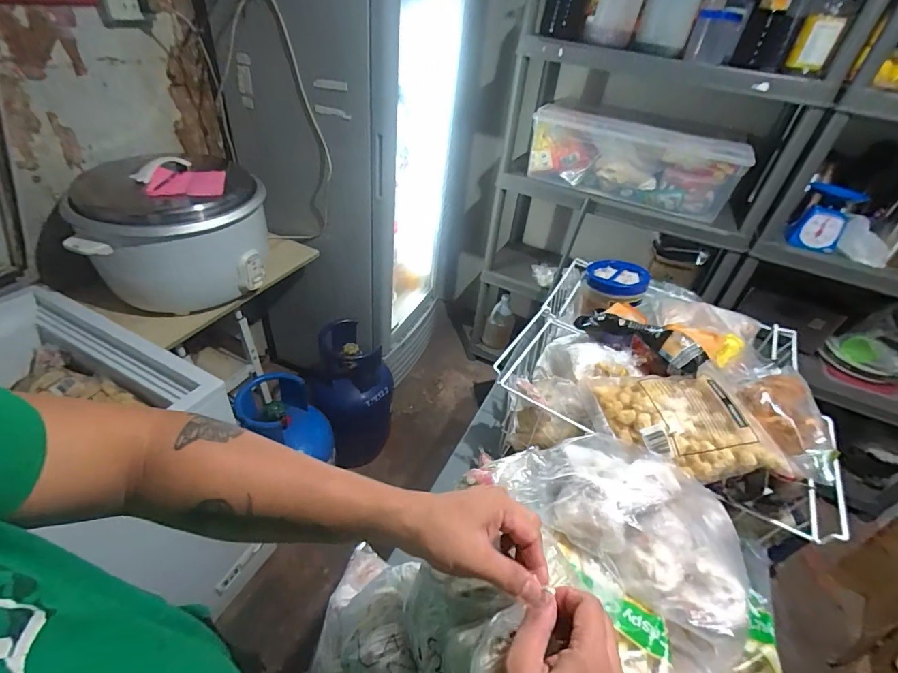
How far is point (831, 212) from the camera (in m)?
1.178
